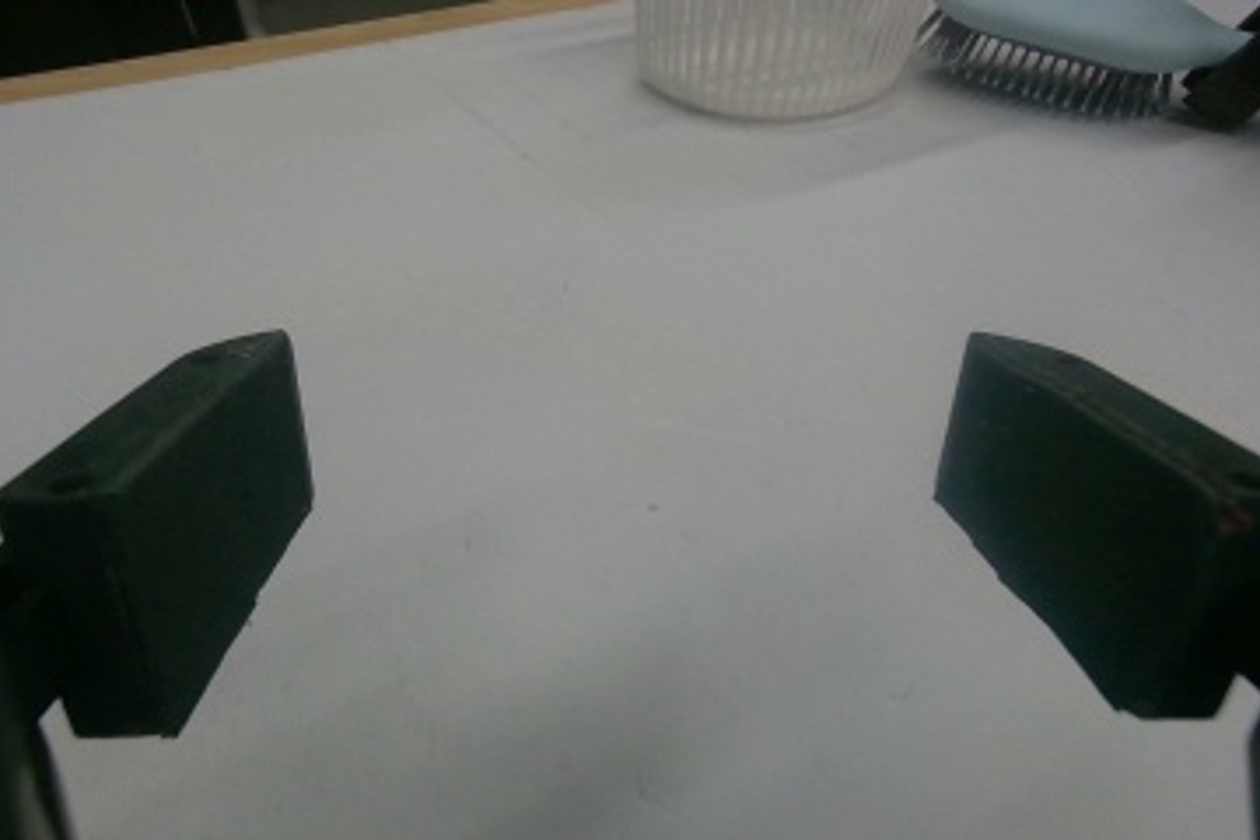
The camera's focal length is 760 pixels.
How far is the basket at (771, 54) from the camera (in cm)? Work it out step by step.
Physical size ≈ 11.7 cm
Edges: (638, 61), (908, 61)
Size in pixels = 908 - 638 = 270 px
Distance = focal length × physical size / size in pixels = 760 × 11.7 / 270 = 32.9 cm
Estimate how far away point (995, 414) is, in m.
0.09
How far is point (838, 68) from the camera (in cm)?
31.1
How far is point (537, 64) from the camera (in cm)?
37.1
